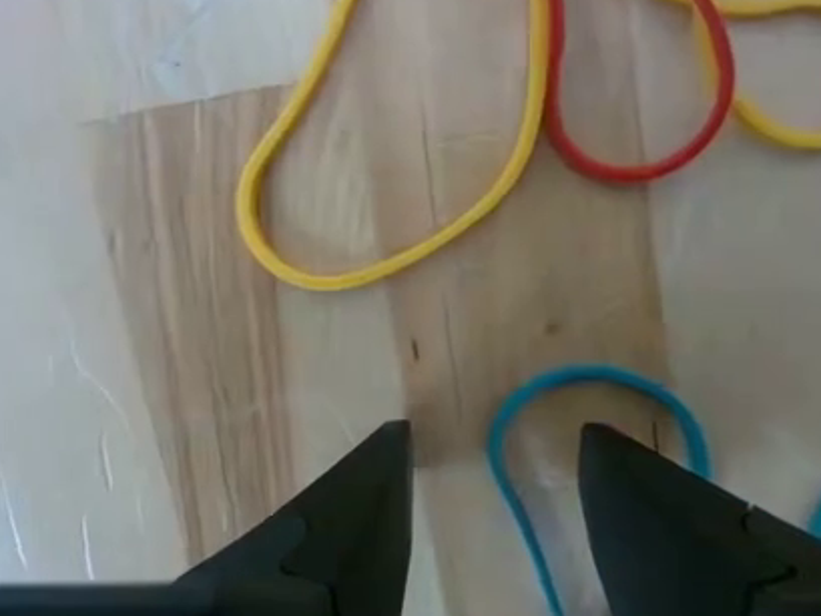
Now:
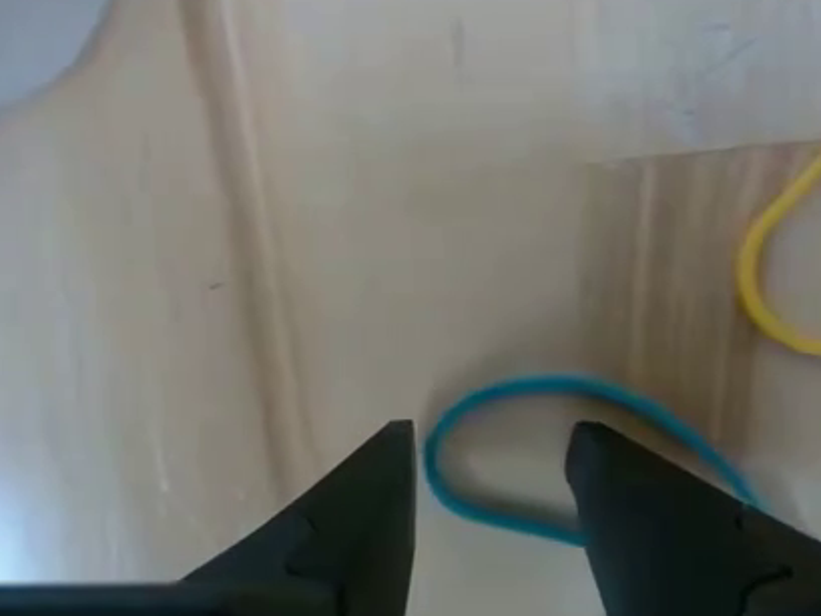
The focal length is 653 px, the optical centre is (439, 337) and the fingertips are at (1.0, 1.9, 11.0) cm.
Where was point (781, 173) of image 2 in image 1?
[269, 116]
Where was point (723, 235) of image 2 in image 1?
[228, 183]
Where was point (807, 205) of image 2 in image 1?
[294, 143]
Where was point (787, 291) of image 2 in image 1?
[291, 229]
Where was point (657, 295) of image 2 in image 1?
[180, 249]
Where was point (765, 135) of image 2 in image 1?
[249, 80]
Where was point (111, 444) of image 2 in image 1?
out of view
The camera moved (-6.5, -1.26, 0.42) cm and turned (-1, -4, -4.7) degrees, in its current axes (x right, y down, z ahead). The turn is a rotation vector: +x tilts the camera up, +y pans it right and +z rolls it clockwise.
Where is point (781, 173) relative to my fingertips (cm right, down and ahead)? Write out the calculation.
Same point in image 1: (269, 116)
Lens distortion: small
Without the rotation = (269, 116) rotated by (1, 4, 4.7) degrees = (335, 95)
Disparity in x = 335 - 781 = -446 px
Pixels from centre = 335 - 439 = -104 px
Depth = (focal length × move right - pixels from centre × move ahead) / disparity = (653 × (-6.5) - (-104) × 0.42) / (-446) = (-4244.5 - (-43.68)) / (-446) = -4200.82 / (-446) = 9.4 cm
Right of the camera = (x - centre x) × depth / focal length = (781 - 439) × 9.4 / 653 = 4.9 cm
Down from the camera = (y - centre y) × depth / focal length = (173 - 337) × 9.4 / 653 = -2.4 cm
Offset = (right, down, depth) - fingertips = (4.9, -2.4, 9.4) - (1.0, 1.9, 11.0) = (3.9, -4.3, -1.6) cm
Would the fingertips close on that exact spot? no
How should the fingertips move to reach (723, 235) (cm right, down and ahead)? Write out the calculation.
Same point in image 1: (228, 183)
Lens distortion: small
Without the rotation = (228, 183) rotated by (1, 4, 4.7) degrees = (290, 159)
Disparity in x = 290 - 723 = -433 px
Pixels from centre = 290 - 439 = -149 px
Depth = (focal length × move right - pixels from centre × move ahead) / disparity = (653 × (-6.5) - (-149) × 0.42) / (-433) = (-4244.5 - (-62.58)) / (-433) = -4181.92 / (-433) = 9.7 cm
Right of the camera = (x - centre x) × depth / focal length = (723 - 439) × 9.7 / 653 = 4.2 cm
Down from the camera = (y - centre y) × depth / focal length = (235 - 337) × 9.7 / 653 = -1.5 cm
Offset = (right, down, depth) - fingertips = (4.2, -1.5, 9.7) - (1.0, 1.9, 11.0) = (3.2, -3.4, -1.3) cm
Would the fingertips close on that exact spot? no
